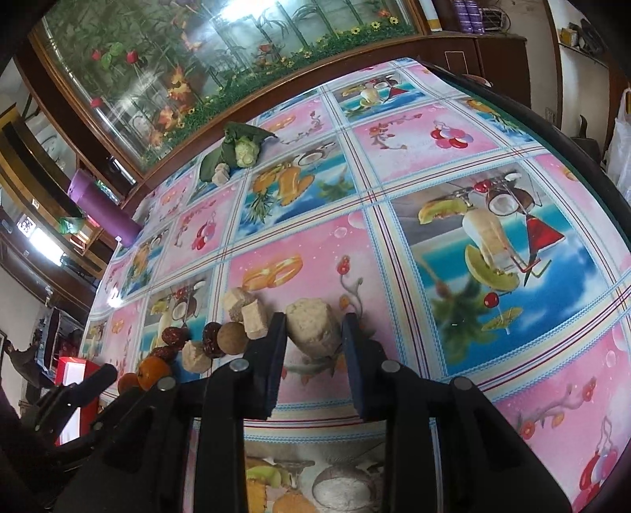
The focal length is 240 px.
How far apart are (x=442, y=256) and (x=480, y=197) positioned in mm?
58

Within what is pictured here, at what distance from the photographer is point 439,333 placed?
0.106m

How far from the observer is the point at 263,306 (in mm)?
152

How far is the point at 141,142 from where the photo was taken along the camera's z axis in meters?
1.043

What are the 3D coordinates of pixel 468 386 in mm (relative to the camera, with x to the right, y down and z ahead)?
(52, 42, 61)

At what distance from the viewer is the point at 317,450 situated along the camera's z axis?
9.6 centimetres

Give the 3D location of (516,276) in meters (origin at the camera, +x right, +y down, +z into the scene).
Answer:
(0.112, 0.009, 0.099)

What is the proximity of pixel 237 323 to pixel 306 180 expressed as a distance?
6.10 inches

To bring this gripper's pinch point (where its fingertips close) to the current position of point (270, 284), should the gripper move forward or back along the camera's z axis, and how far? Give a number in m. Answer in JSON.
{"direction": "forward", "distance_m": 0.046}

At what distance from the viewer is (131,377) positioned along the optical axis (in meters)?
0.151

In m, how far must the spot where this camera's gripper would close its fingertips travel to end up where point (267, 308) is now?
0.048

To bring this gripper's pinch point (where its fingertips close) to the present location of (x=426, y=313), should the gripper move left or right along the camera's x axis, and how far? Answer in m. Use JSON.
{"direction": "right", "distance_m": 0.058}

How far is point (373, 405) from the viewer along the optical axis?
6.4cm

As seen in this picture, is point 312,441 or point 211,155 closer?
point 312,441

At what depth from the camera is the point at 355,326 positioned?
0.343 feet

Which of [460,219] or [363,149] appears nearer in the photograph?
[460,219]

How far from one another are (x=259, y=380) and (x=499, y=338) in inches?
4.36

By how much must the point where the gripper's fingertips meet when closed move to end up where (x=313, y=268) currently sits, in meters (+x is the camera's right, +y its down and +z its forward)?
(-0.001, -0.031, 0.037)

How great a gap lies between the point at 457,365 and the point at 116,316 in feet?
1.393

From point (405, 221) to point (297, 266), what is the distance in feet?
0.269

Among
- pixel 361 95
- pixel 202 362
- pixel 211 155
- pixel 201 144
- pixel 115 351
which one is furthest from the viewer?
pixel 201 144

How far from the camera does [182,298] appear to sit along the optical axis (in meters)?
0.216

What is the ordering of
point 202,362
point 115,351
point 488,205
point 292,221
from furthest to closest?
point 115,351, point 292,221, point 202,362, point 488,205

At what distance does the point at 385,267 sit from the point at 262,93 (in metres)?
1.121

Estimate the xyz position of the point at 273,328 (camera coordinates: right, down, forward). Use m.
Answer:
(-0.018, 0.030, 0.104)

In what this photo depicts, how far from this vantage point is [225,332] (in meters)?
0.144
